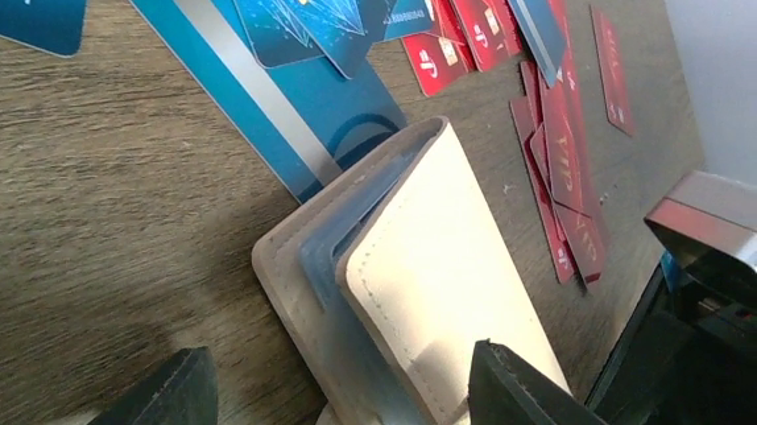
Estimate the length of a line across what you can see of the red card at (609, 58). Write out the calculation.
Actual size ≈ 8.8 cm
Edges: (600, 10), (623, 131)
Size in pixels = √((623 − 600)² + (131 − 10)²) = 123 px
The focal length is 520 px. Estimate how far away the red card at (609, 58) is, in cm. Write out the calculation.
Depth = focal length × actual size ÷ size in pixels = 520 × 8.8 ÷ 123 = 37.2 cm
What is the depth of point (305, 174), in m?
0.13
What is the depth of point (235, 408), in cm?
10.4
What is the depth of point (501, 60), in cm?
22.2
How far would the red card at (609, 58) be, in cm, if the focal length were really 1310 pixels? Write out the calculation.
Depth = focal length × actual size ÷ size in pixels = 1310 × 8.8 ÷ 123 = 93.7 cm
